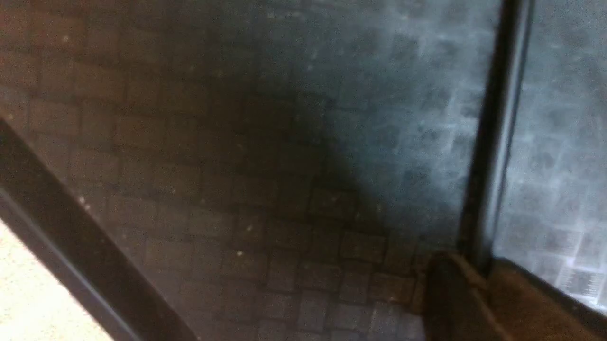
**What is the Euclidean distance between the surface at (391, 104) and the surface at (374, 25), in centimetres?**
2.1 centimetres

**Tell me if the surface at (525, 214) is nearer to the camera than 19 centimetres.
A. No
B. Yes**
B

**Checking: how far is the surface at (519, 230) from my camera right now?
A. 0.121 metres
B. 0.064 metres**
A

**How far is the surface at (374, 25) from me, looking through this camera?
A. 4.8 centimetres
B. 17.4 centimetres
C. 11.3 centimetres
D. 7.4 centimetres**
C

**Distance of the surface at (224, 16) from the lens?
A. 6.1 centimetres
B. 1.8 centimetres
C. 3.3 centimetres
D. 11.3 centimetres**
D

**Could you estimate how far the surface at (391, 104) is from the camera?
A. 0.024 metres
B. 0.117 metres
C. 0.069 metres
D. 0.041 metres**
B

